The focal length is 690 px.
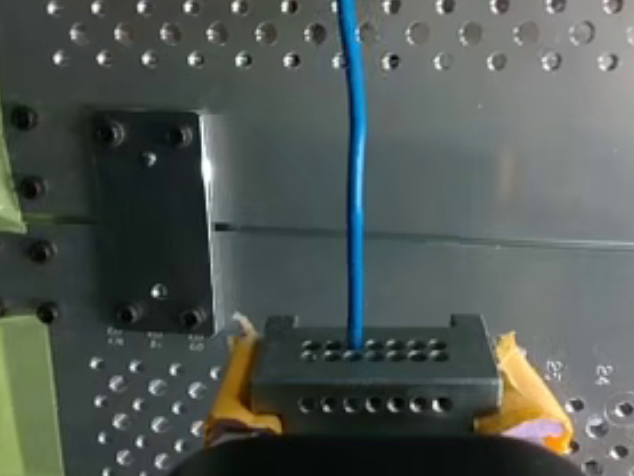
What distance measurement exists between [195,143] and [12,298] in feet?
0.410

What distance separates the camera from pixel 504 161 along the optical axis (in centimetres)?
26.8

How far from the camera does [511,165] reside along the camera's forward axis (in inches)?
10.55

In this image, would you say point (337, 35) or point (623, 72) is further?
point (337, 35)

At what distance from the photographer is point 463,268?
28.3 cm

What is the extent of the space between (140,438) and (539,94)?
0.799ft

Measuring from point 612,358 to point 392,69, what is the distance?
0.148 meters

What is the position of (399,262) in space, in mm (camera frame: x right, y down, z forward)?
(35, 10, 288)

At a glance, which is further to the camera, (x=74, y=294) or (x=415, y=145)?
(x=74, y=294)

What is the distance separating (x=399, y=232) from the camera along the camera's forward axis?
0.936ft

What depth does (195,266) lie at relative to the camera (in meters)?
0.306

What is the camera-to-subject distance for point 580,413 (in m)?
0.286

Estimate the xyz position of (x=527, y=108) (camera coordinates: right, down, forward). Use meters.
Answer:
(0.081, -0.049, 0.261)

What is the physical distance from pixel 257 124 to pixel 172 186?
4.6 centimetres

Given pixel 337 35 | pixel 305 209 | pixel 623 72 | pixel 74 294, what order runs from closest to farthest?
1. pixel 623 72
2. pixel 337 35
3. pixel 305 209
4. pixel 74 294

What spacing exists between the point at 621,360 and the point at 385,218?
114mm

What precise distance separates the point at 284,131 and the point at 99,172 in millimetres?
84

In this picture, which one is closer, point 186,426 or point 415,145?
point 415,145

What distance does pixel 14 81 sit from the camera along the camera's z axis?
30.9 centimetres

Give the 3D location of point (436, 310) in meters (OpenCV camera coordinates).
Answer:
(0.051, 0.031, 0.290)

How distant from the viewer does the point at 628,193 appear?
0.853ft

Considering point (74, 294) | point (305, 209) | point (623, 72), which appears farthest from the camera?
point (74, 294)

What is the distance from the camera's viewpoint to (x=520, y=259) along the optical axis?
0.905ft
